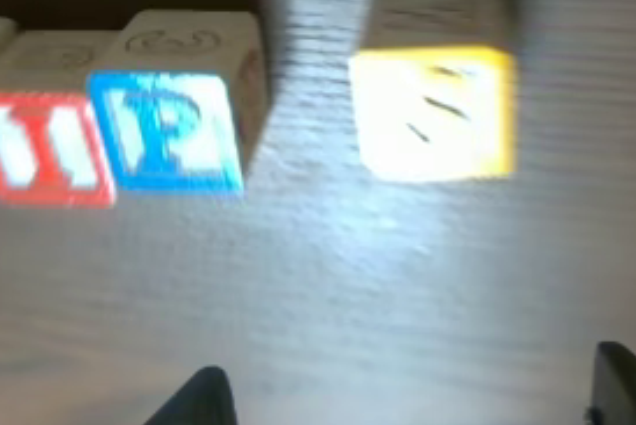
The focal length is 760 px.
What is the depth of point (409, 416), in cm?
26.0
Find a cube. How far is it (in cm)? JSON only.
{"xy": [430, 63], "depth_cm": 14.7}
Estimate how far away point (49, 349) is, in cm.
25.6
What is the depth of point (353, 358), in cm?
24.6
